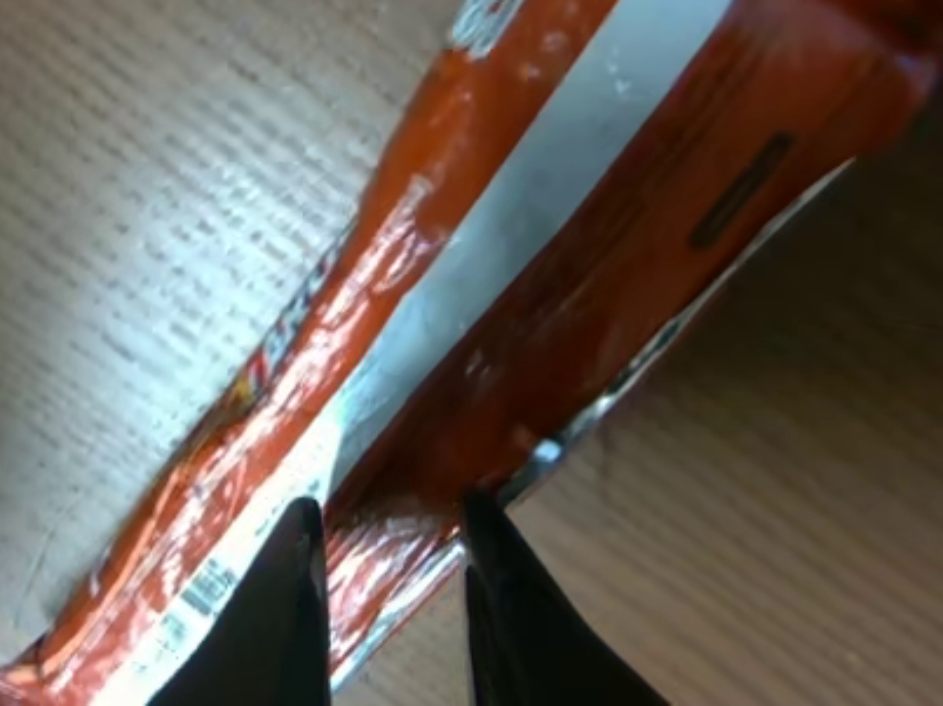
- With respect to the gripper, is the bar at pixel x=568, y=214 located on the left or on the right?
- Right.
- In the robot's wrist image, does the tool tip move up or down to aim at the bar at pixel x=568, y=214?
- Up.
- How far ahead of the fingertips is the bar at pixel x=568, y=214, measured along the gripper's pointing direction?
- 1.4 cm.
